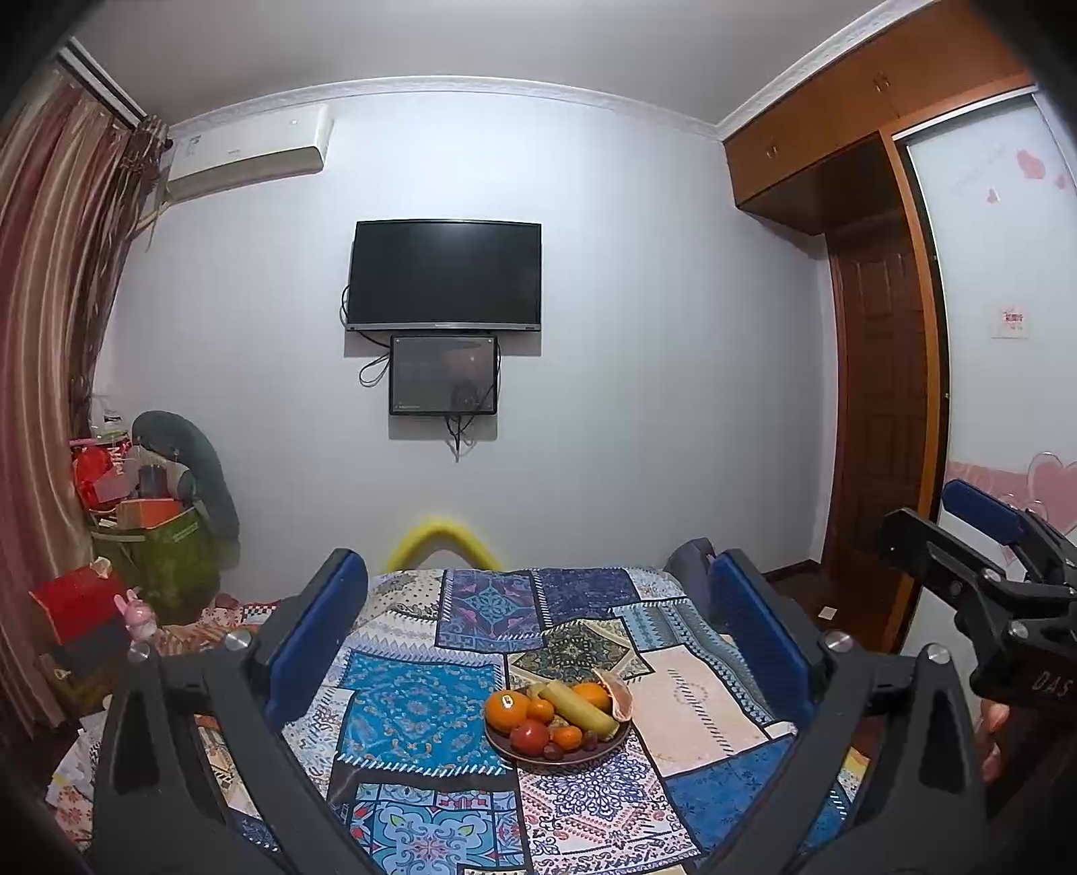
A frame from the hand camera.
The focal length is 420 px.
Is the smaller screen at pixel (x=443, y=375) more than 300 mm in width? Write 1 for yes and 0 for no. 1
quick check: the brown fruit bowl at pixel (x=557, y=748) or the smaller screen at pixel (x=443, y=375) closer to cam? The brown fruit bowl.
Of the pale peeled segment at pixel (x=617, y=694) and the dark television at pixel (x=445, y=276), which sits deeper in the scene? The dark television.
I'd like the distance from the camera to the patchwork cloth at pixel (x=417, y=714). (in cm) ~45.7 cm.
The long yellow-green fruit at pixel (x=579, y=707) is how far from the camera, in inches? ~17.2 in.
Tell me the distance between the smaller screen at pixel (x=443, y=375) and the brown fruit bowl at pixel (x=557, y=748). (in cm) ~124.8 cm.
